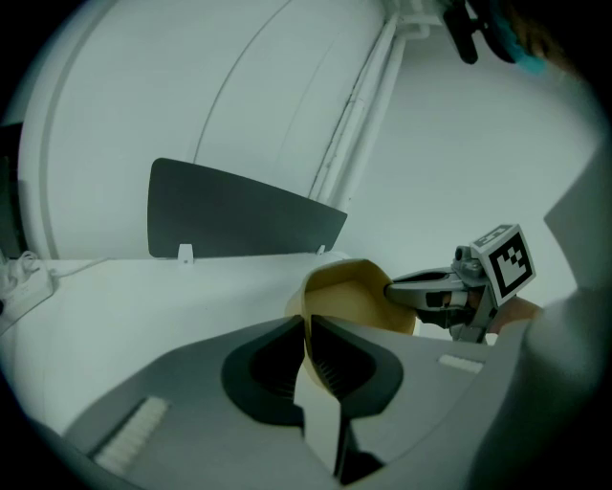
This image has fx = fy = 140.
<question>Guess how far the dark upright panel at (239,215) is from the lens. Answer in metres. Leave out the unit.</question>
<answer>0.383</answer>
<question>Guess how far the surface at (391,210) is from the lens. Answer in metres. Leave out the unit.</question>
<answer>0.751</answer>
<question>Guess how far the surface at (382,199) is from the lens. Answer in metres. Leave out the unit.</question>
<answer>0.773</answer>
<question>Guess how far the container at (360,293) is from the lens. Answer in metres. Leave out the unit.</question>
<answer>0.194</answer>
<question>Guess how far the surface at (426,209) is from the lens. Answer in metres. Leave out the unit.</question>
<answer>0.645</answer>
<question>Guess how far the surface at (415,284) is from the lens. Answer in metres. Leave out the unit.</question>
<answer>0.156</answer>
